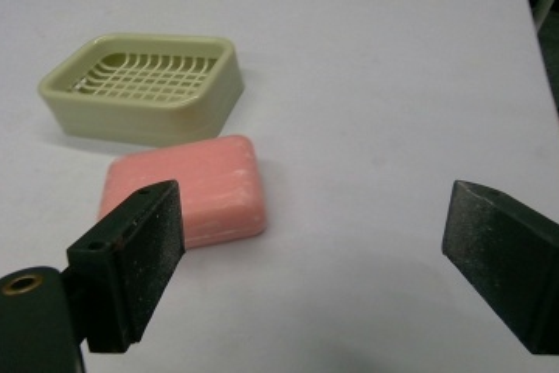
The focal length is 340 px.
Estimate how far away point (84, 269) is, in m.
0.063
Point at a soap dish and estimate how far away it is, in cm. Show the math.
Pixel: (145, 89)
Opposite edges: (39, 86), (239, 93)
Size in the image = √((239 - 39)² + (93 - 86)²) = 200 px
Physical size ≈ 13.1 cm
Distance from the camera = focal length × physical size / size in the image = 340 × 13.1 / 200 = 22.3 cm
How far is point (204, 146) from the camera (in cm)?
17.4
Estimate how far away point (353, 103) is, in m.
0.235
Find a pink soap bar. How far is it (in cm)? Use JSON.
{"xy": [211, 167], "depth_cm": 16.4}
